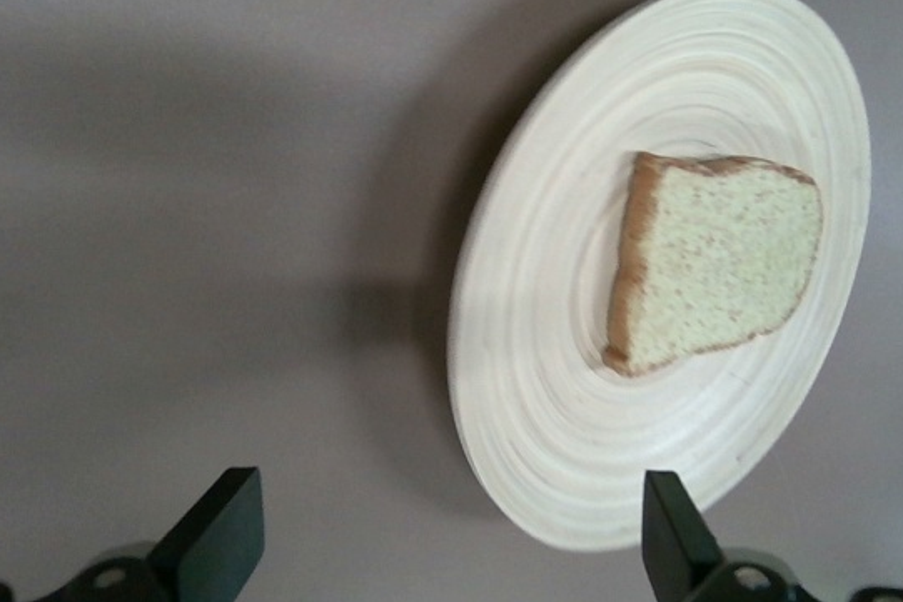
Query: Is the plate seen at x=726, y=69 down or up from the bread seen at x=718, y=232 as it appears in the image?
Result: up
Query: As seen in the picture, which way should the gripper move horizontally to close the gap between itself and the plate seen at x=726, y=69?
Result: right
Query: State which side of the image the bread should be moved toward to align with the gripper.
Result: left
